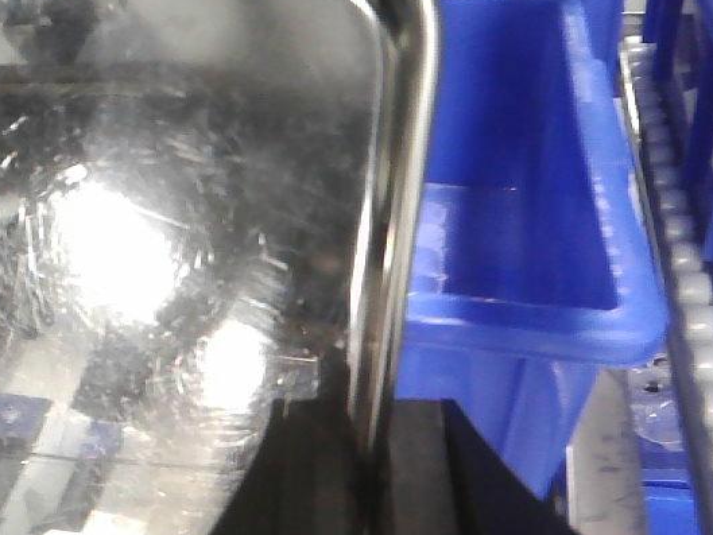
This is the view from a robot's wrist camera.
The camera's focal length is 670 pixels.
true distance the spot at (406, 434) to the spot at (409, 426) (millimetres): 2
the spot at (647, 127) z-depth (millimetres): 656
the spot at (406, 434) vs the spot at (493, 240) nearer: spot at (406, 434)
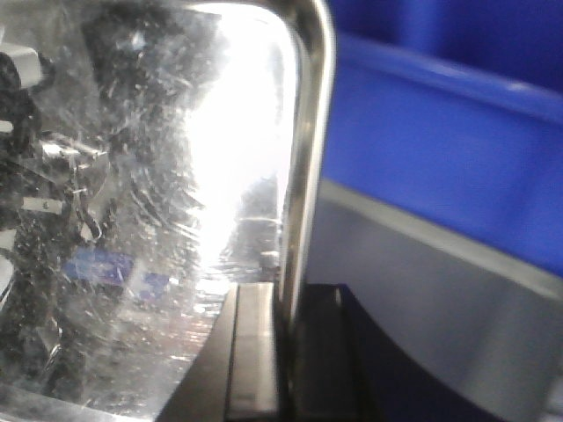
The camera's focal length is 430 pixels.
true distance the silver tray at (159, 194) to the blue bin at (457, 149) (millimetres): 276
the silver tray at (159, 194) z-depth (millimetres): 157
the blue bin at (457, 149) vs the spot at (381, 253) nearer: blue bin at (457, 149)
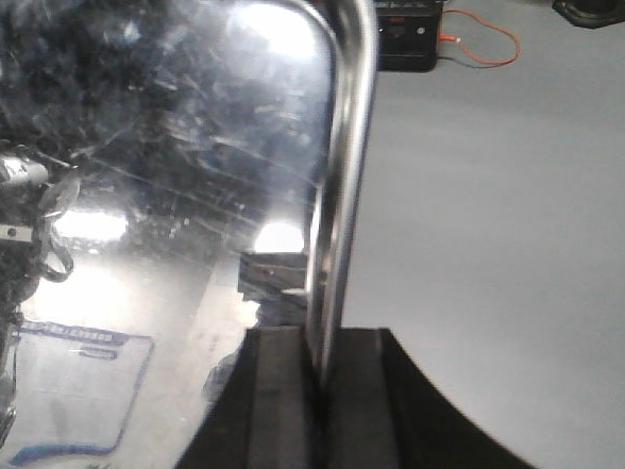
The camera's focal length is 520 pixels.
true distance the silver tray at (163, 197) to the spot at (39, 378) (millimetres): 85
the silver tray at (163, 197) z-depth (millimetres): 192
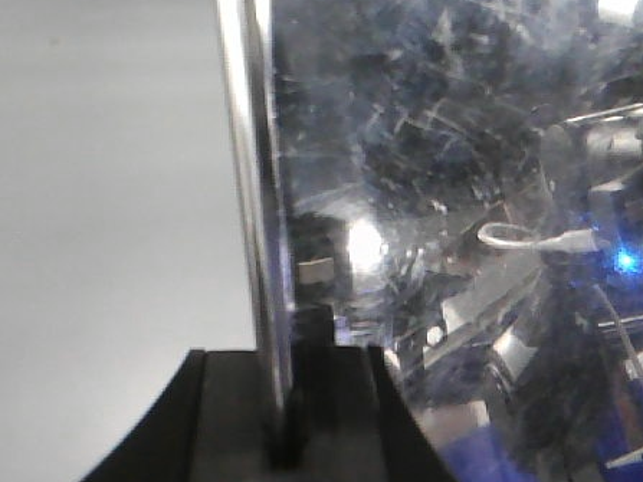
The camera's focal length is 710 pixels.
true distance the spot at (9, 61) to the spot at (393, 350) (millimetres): 1964
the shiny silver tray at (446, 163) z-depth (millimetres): 163
